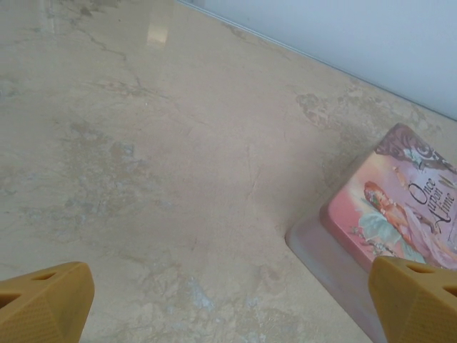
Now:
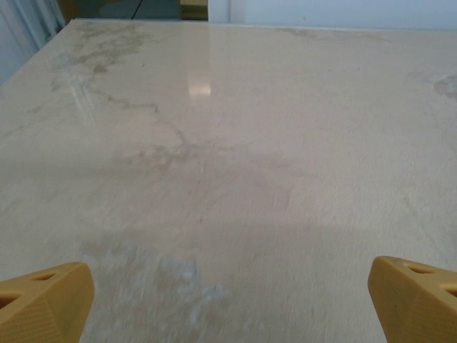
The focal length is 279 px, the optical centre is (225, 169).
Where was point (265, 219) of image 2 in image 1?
[174, 138]
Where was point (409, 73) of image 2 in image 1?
[288, 84]
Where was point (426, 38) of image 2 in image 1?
[311, 65]
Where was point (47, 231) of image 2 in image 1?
[51, 112]
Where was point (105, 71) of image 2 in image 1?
[90, 14]
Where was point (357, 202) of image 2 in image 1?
[223, 143]
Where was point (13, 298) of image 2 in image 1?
on the gripper
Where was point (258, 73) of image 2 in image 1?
[197, 54]
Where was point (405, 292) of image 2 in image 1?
on the gripper
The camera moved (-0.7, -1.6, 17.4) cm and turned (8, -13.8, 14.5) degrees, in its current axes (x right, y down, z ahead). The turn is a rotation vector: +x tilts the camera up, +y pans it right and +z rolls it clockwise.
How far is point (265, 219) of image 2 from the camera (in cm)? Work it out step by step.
In image 1: (174, 138)
Lens distortion: small
Corrected for the turn = (174, 138) rotated by (-8, 13.8, -14.5) degrees = (240, 182)
Parallax in y = 182 − 219 = -37 px
Pixels from centre = 182 − 169 = 13 px
Depth = (focal length × move down − pixels from centre × move ahead) ÷ parallax = (279 × (-1.6) − 13 × 17.4) ÷ (-37) = (-446.4 − 226.2) ÷ (-37) = -672.6 ÷ (-37) = 18.2 cm
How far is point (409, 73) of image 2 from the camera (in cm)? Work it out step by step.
In image 1: (288, 84)
Lens distortion: small
Corrected for the turn = (288, 84) rotated by (-8, 13.8, -14.5) degrees = (339, 98)
Parallax in x = 339 − 409 = -70 px
Pixels from centre = 339 − 225 = 114 px
Depth = (focal length × move right − pixels from centre × move ahead) ÷ parallax = (279 × (-0.7) − 114 × 17.4) ÷ (-70) = (-195.3 − 1983.6) ÷ (-70) = -2178.9 ÷ (-70) = 31.1 cm
